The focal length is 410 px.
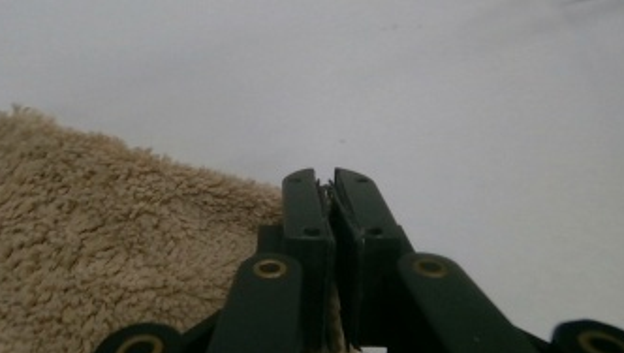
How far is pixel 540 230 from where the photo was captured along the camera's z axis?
17.3 cm

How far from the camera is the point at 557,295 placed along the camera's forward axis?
0.525 feet

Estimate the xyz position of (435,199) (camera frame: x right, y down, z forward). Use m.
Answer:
(0.049, 0.010, 0.168)

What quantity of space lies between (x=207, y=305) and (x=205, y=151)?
6.7cm

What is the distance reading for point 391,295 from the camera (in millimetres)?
76

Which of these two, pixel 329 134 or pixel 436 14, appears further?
pixel 436 14

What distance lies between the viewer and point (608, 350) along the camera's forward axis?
61 millimetres

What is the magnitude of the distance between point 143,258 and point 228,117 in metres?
0.073

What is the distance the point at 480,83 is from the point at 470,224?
8.0 centimetres

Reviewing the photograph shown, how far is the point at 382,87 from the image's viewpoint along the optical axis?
0.631 feet

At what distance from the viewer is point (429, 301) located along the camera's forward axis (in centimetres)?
6.5

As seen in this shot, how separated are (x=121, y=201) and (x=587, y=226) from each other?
18.4 centimetres

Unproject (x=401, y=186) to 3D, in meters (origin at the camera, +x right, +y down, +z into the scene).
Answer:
(0.036, 0.004, 0.168)

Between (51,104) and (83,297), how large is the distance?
0.089 m

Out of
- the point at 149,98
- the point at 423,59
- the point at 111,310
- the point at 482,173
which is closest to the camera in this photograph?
the point at 111,310

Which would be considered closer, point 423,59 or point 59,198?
point 59,198

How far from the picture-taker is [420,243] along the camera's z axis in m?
0.157

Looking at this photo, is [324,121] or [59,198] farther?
[324,121]

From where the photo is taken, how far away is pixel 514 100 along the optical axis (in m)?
0.208

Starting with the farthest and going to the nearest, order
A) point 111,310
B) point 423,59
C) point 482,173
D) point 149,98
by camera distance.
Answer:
1. point 423,59
2. point 482,173
3. point 149,98
4. point 111,310

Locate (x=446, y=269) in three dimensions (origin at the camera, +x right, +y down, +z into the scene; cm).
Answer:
(2.4, 1.7, 7.4)

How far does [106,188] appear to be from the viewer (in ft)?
0.397

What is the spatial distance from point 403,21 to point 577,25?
115 mm
